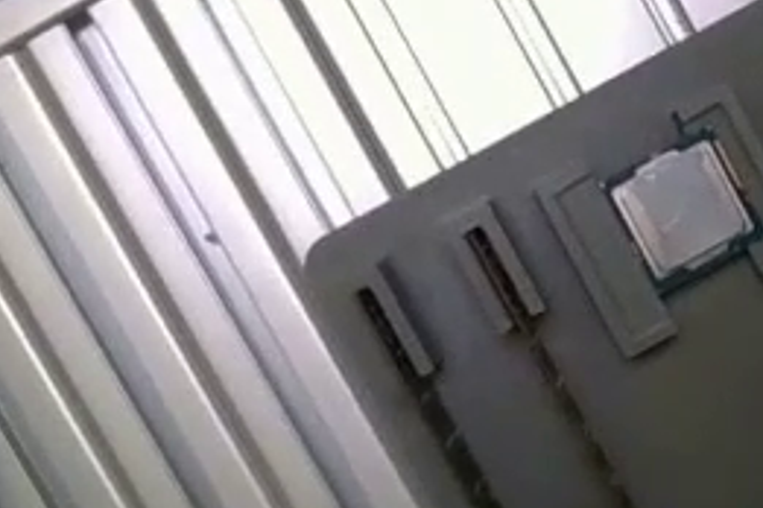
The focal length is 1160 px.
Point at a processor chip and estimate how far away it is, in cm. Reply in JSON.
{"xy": [685, 214], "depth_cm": 33.6}
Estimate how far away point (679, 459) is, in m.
0.351
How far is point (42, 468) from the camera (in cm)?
35.8
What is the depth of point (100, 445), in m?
0.356
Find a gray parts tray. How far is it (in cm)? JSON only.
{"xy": [659, 308], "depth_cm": 33.9}
